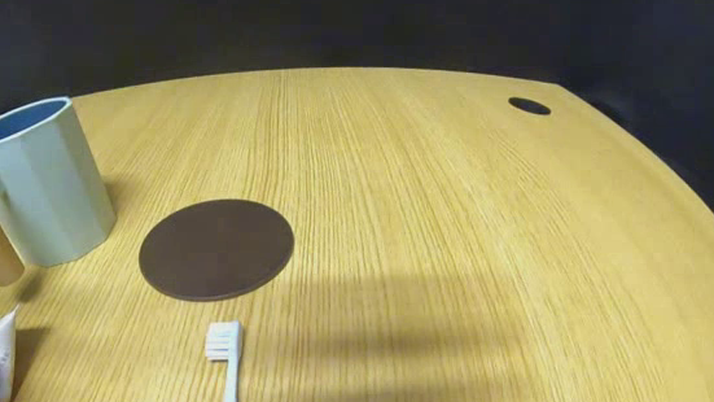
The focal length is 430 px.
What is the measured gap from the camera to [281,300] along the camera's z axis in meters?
0.203

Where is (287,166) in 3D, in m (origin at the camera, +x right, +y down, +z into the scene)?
(-0.053, -0.031, 0.323)

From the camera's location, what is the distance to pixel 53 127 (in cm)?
17.7

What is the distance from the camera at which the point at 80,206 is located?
0.207 meters

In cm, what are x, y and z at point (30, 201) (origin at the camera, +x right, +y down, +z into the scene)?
(-17.7, -0.7, 17.8)

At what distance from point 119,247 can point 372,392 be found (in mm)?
183

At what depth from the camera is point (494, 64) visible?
56.1 centimetres

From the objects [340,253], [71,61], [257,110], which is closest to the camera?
[340,253]

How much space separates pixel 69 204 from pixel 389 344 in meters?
0.197

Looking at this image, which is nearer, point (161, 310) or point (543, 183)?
point (161, 310)

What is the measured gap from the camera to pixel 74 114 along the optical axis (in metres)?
0.198

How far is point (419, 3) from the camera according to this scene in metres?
0.493

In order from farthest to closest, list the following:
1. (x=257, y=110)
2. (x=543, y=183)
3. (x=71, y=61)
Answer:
1. (x=71, y=61)
2. (x=257, y=110)
3. (x=543, y=183)

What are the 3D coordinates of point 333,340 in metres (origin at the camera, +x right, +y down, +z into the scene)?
(-0.008, 0.072, 0.184)

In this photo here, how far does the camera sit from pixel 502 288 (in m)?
0.222

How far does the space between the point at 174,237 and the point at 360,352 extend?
0.462 ft

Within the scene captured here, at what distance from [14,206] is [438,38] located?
540mm

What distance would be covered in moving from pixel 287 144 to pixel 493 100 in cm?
27.8

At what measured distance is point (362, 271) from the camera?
8.88 inches

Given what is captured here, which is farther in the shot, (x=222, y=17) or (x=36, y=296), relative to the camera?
(x=222, y=17)

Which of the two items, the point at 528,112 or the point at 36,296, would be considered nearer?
the point at 36,296

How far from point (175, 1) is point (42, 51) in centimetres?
23.0

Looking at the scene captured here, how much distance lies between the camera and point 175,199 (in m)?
0.279
